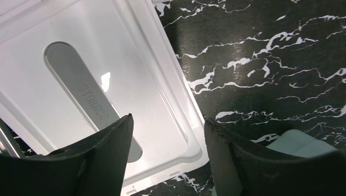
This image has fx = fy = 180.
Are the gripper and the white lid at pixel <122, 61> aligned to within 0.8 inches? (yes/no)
no
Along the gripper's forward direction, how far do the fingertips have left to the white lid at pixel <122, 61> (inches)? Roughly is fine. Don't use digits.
three inches
